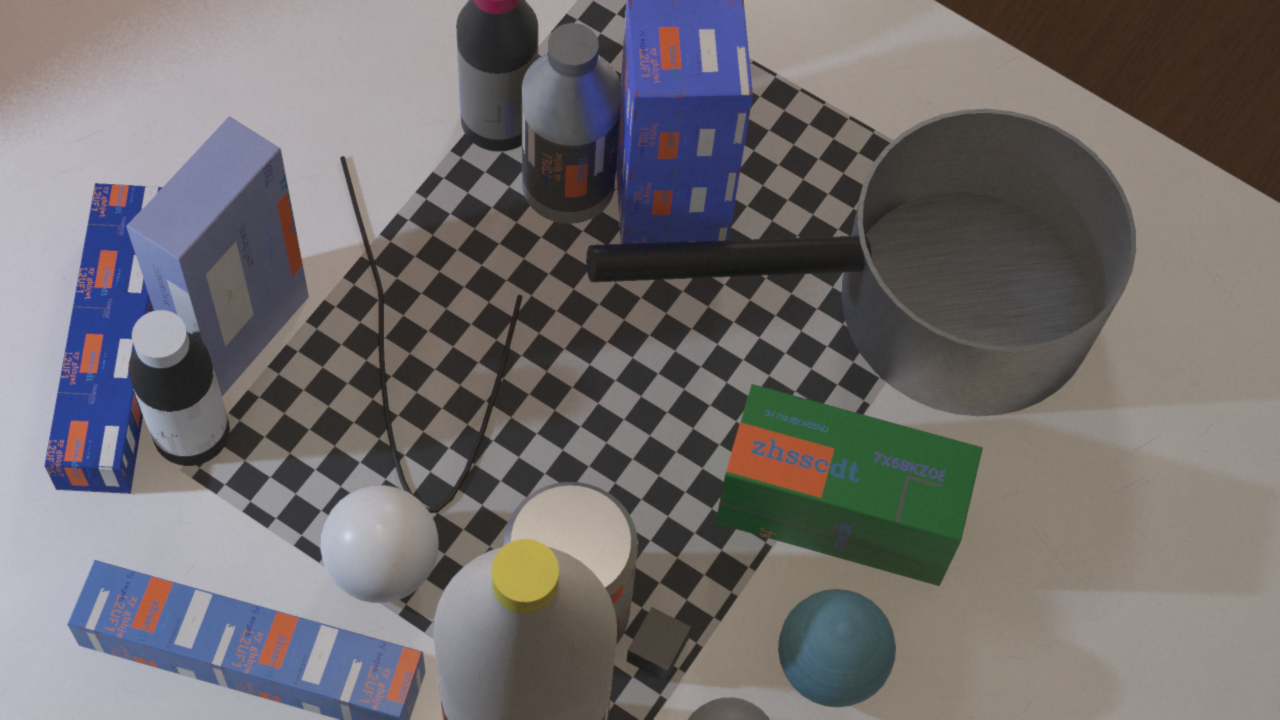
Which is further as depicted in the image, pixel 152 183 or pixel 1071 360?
pixel 152 183

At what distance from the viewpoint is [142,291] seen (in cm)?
132.5

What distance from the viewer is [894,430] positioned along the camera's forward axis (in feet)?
4.15

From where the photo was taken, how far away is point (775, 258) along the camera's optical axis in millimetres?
1280

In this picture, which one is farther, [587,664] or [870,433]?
[870,433]

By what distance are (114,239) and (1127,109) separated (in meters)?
1.58

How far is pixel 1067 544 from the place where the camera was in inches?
51.92

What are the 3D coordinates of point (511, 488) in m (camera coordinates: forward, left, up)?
(1.318, 0.079, -0.079)

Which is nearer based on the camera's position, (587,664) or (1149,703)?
(587,664)

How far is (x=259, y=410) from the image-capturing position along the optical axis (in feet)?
4.37

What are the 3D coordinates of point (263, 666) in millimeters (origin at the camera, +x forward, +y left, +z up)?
(1220, 213, -173)

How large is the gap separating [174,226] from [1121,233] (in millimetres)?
570

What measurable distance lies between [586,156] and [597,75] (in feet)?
0.20

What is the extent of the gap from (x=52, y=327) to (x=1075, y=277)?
653mm

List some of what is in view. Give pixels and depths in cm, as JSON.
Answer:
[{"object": "bottle", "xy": [570, 128], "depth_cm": 130.4}]

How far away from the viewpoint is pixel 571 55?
1.27 m

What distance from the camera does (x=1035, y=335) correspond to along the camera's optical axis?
1.38 meters

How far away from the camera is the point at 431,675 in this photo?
4.142 ft
